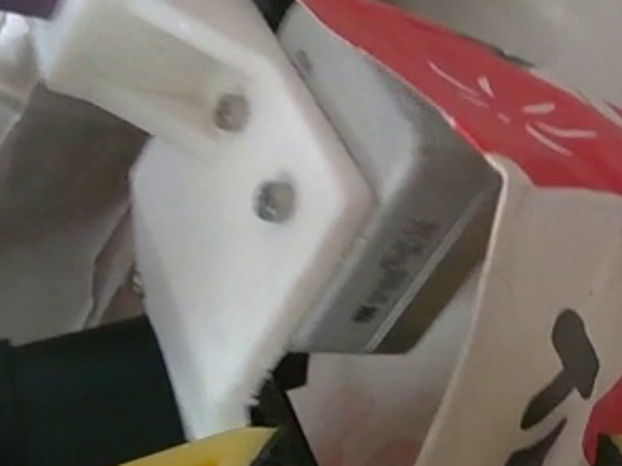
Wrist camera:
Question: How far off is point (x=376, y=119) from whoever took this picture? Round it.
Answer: 11 centimetres.

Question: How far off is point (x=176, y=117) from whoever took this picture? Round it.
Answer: 12 centimetres.

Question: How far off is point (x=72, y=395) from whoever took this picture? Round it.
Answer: 15 centimetres.

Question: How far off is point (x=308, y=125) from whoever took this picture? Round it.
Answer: 11 centimetres.

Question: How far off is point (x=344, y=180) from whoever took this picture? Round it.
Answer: 11 centimetres.

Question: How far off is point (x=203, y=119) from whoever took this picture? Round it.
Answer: 12 centimetres.

